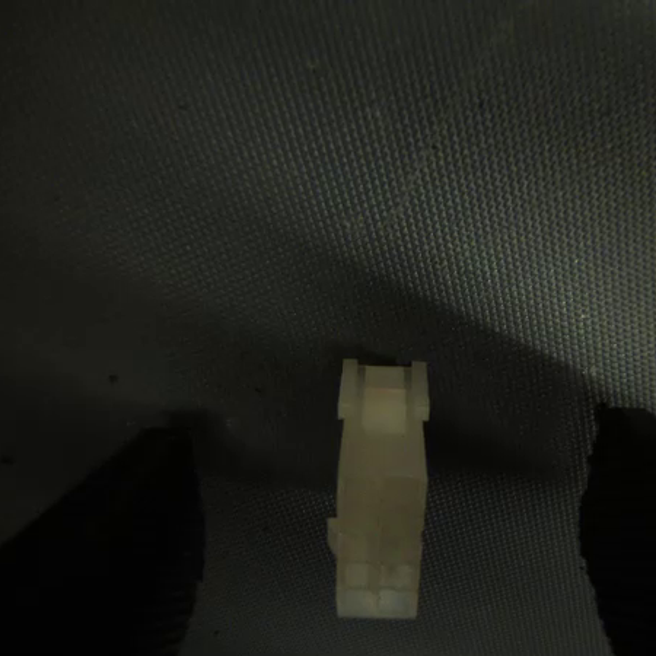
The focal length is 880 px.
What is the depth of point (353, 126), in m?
0.104
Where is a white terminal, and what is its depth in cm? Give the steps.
Location: (385, 494)
Edges: (368, 619), (388, 366)
Apparent size = sqrt((388 - 368)^2 + (619 - 366)^2) = 254 px
True size: about 3.1 cm
Distance from the camera = focal length * true size / apparent size = 880 * 3.1 / 254 = 10.7 cm
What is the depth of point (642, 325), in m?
0.115
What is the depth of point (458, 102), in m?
0.103
